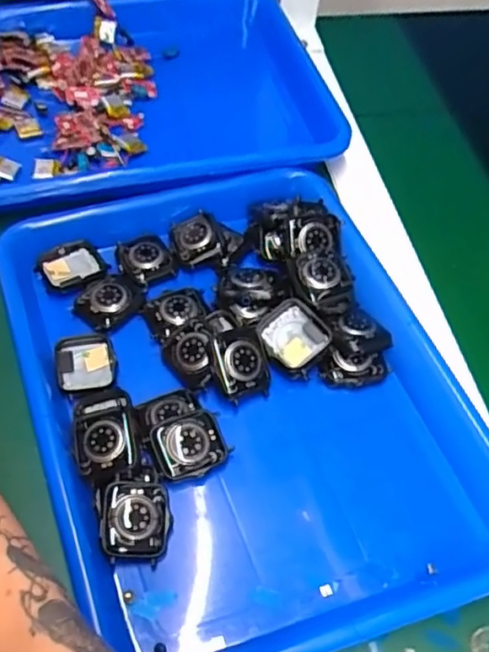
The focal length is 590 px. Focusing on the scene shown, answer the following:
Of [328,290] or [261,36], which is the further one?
[261,36]

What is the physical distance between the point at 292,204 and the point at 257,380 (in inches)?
5.42

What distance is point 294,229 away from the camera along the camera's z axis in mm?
427

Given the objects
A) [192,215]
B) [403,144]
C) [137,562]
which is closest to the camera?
[137,562]

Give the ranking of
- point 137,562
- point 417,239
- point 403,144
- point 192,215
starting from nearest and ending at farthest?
1. point 137,562
2. point 192,215
3. point 403,144
4. point 417,239

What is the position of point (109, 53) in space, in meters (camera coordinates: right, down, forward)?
(-0.126, -0.237, 0.580)

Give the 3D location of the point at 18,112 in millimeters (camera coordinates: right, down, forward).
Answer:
(-195, -174, 527)

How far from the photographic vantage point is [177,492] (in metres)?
0.330

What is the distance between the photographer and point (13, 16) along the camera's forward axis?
599mm

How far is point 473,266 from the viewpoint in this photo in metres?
0.991

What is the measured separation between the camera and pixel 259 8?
0.645m

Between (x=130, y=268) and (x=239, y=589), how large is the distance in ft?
0.778

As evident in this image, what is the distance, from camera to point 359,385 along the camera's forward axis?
38.7 centimetres

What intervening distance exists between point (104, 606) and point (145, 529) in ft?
0.152

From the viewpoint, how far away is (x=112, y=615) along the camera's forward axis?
0.925 feet

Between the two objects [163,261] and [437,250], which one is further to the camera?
[437,250]

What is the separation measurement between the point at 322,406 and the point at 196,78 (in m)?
0.380

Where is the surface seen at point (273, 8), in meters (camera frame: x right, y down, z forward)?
(0.023, -0.297, 0.648)

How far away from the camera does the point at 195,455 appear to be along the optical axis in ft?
1.092

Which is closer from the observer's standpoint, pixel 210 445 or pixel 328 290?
pixel 210 445

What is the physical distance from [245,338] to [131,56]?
33.7 cm

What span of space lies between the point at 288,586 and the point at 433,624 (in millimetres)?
80

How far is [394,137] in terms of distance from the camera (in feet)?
2.787
